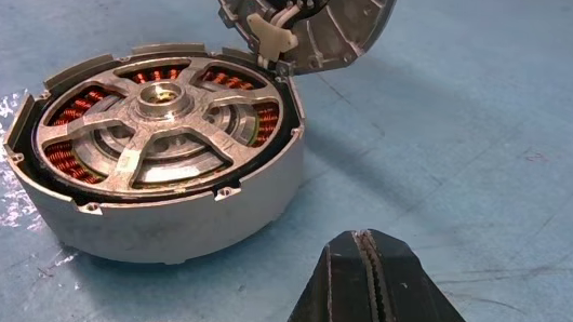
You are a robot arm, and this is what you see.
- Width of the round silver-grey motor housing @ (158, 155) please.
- 88 mm
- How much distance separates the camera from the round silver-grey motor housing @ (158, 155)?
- 137 mm
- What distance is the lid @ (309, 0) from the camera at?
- 147 mm
